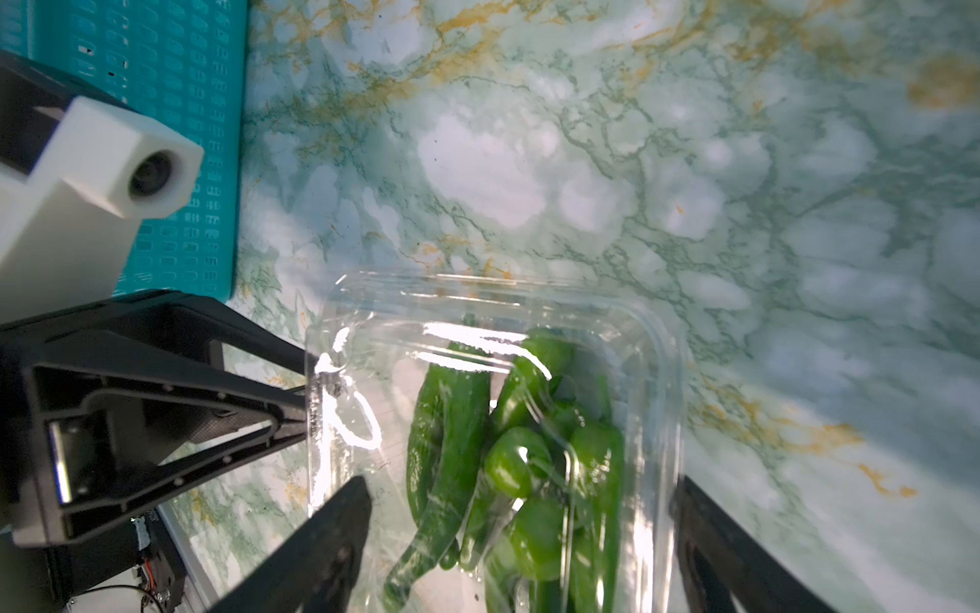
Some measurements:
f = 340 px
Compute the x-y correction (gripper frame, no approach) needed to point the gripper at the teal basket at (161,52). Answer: 23.2 cm to the left, 12.4 cm up
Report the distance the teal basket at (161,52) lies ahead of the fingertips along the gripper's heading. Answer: 20.6 cm
